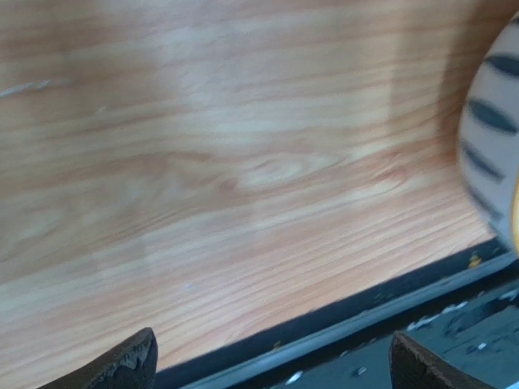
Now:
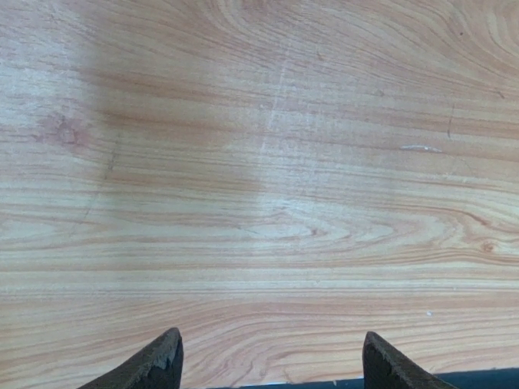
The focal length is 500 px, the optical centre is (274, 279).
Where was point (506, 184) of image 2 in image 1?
[209, 97]
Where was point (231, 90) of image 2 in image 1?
out of view
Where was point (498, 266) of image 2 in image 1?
[256, 203]
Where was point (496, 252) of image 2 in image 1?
[243, 186]
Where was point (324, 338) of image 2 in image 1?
[54, 361]
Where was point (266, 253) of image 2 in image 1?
out of view
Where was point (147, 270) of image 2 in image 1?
out of view
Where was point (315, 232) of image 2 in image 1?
out of view
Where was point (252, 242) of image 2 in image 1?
out of view
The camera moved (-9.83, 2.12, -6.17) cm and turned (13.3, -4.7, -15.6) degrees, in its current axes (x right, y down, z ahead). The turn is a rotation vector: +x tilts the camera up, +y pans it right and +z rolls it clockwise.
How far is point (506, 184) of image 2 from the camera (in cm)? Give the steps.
In image 1: (209, 97)
Lens distortion: small
Corrected for the turn = (209, 97) rotated by (-13.3, 4.7, 15.6) degrees = (286, 215)
Disparity in x = 286 - 506 = -220 px
Pixels from centre = 286 - 274 = 12 px
Depth = (focal length × move right - pixels from centre × move ahead) / disparity = (500 × (-9.83) - 12 × (-6.17)) / (-220) = (-4915 - (-74.04)) / (-220) = -4840.96 / (-220) = 22.0 cm
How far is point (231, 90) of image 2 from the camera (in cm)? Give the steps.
In image 1: out of view, so can't triangulate
Depth by eye ≈ 17.2 cm
